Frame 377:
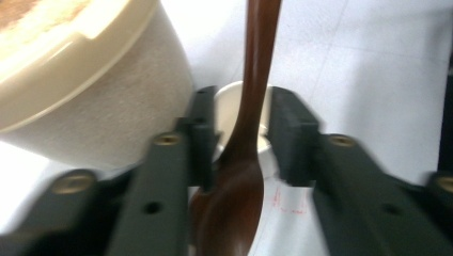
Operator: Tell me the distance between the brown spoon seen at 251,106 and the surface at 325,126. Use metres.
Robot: 0.143
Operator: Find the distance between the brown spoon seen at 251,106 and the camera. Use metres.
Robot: 0.102
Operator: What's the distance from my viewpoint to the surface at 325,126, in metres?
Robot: 0.218
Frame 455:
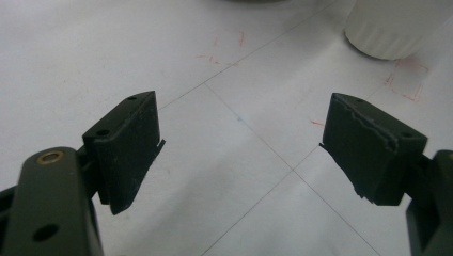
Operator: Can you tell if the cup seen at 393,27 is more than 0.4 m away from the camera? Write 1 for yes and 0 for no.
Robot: 0
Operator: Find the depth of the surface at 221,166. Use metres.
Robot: 0.145
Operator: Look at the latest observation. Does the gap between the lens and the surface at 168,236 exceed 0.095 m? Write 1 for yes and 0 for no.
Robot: 1
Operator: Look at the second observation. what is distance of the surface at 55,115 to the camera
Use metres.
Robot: 0.158
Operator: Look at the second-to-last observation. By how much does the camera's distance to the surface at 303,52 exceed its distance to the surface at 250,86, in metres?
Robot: 0.166
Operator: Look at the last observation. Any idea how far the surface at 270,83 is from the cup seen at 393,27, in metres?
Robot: 0.096
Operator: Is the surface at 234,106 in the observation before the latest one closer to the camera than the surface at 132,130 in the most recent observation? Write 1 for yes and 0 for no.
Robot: 0
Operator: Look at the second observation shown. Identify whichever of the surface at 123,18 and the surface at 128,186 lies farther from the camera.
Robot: surface at 123,18
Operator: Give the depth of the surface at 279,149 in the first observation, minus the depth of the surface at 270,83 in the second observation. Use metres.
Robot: -0.087
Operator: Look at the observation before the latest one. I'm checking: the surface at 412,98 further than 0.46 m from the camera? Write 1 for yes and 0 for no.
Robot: 0
